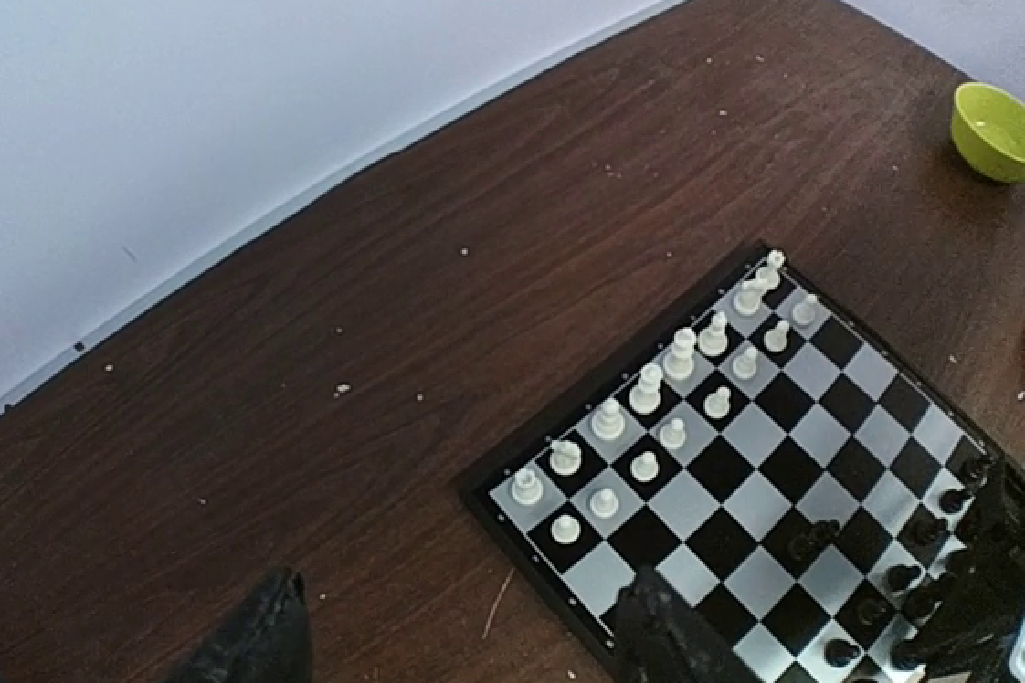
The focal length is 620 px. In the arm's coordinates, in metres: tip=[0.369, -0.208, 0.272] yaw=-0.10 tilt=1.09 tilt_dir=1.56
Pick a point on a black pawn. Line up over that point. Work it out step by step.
Black pawn: pixel (839, 652)
Spot straight below the gripper: (535, 662)
Offset right in the picture: about 0.168 m
Offset up in the picture: about -0.019 m
Picture right, in the arm's axes = (cos(yaw), sin(yaw)) = (cos(-0.10), sin(-0.10)) = (0.995, -0.100)
Picture up, in the arm's axes = (-sin(yaw), cos(yaw)) = (0.100, 0.995)
Move = offset right * picture right + offset up * picture up = 0.168 * (0.995, -0.100) + (-0.019) * (0.100, 0.995) = (0.165, -0.036) m
New position = tip + move = (0.369, -0.208) + (0.165, -0.036) = (0.534, -0.244) m
Distance to move = sqrt(0.165^2 + (-0.036)^2) = 0.169 m
Lined up before moving (within 0.02 m)? 0.169 >= 0.02, so no
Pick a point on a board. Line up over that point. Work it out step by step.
Board: pixel (835, 433)
Spot straight below the gripper: (535, 662)
Offset right in the picture: about 0.195 m
Offset up in the picture: about 0.113 m
Picture right, in the arm's axes = (cos(yaw), sin(yaw)) = (cos(-0.10), sin(-0.10)) = (0.995, -0.100)
Picture up, in the arm's axes = (-sin(yaw), cos(yaw)) = (0.100, 0.995)
Move = offset right * picture right + offset up * picture up = 0.195 * (0.995, -0.100) + 0.113 * (0.100, 0.995) = (0.205, 0.093) m
New position = tip + move = (0.369, -0.208) + (0.205, 0.093) = (0.574, -0.115) m
Distance to move = sqrt(0.205^2 + 0.093^2) = 0.225 m
Lined up before moving (within 0.02 m)? 0.225 >= 0.02, so no
